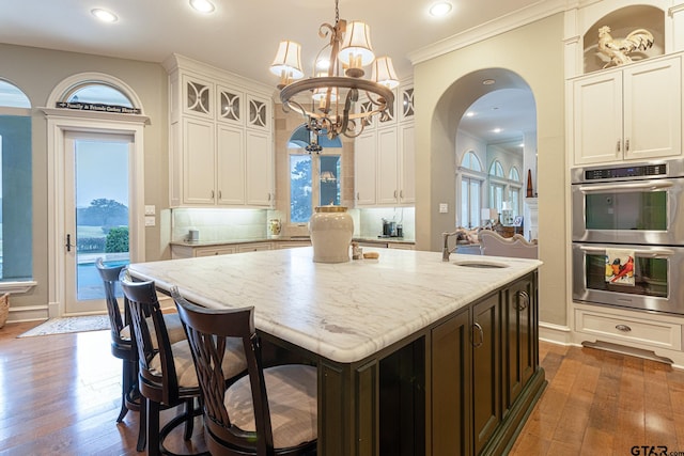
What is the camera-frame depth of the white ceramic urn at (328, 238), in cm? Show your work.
Edge pixels: (331, 205), (331, 263)
Real span parallel to the image plane ≈ 35.1 cm
Span in pixels = 263 − 205 = 58 px
Focal length ≈ 340 px
Depth = focal length × real span ÷ span in pixels = 340 × 35.1 ÷ 58 = 205.8 cm
